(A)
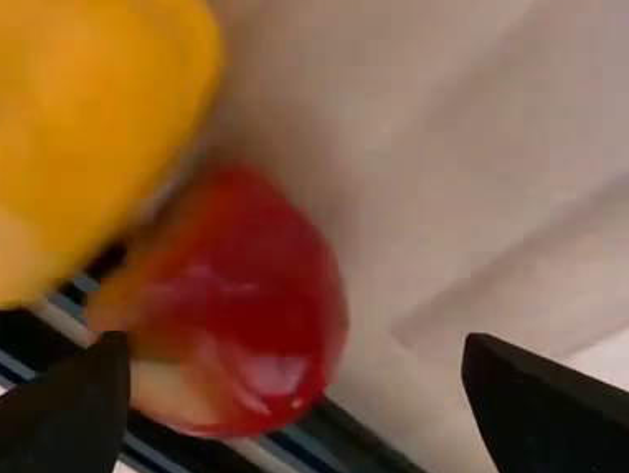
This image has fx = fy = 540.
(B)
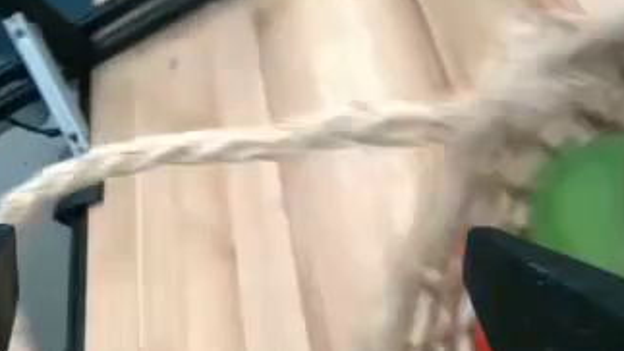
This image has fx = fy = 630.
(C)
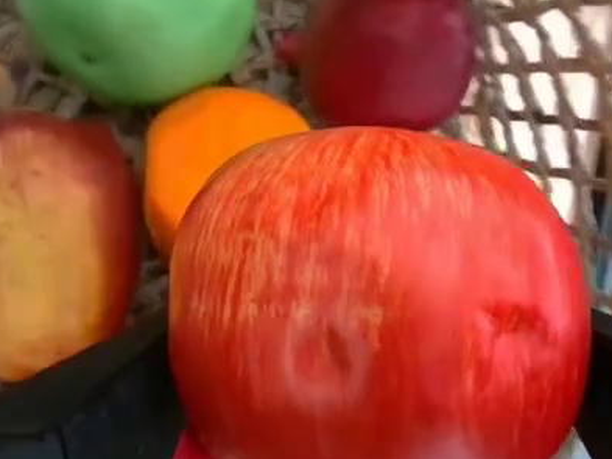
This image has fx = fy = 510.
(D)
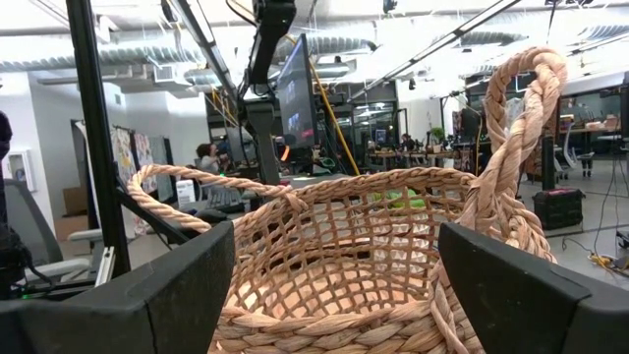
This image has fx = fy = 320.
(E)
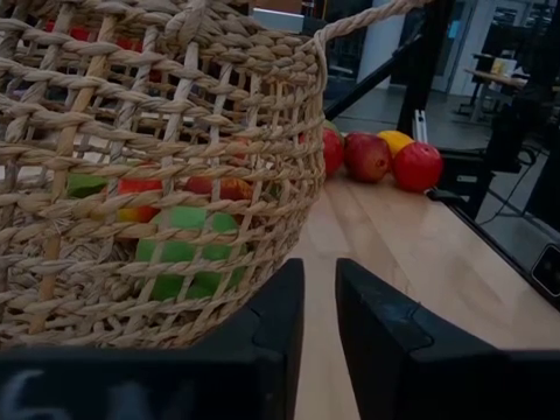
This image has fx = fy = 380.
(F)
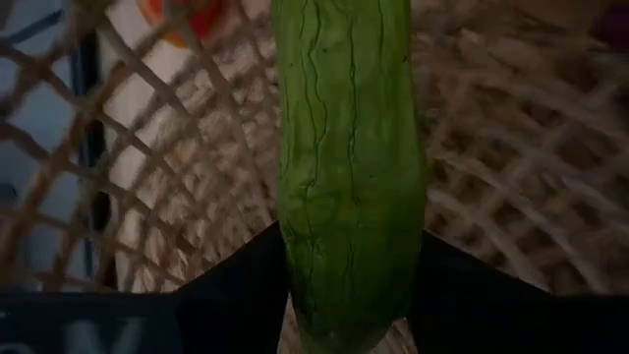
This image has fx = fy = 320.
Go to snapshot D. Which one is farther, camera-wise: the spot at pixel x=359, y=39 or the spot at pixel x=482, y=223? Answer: My answer is the spot at pixel x=359, y=39.
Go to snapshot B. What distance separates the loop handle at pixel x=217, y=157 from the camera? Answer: The depth is 17.8 cm.
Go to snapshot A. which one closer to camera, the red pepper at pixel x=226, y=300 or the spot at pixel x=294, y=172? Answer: I'd say the red pepper at pixel x=226, y=300.
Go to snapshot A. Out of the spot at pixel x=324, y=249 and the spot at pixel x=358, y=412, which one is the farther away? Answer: The more distant is the spot at pixel x=358, y=412.
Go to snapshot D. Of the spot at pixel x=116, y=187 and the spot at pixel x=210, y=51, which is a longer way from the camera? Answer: The spot at pixel x=210, y=51, I'd say.
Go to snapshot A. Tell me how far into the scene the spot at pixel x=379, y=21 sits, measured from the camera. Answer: The depth is 12.4 cm.
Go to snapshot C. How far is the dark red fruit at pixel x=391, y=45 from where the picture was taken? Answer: Somewhere near 20.2 cm.
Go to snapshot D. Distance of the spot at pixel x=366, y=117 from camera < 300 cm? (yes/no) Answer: No
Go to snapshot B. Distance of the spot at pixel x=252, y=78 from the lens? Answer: About 53.7 cm from the camera.
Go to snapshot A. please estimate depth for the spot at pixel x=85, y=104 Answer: I'd estimate 9.0 cm.
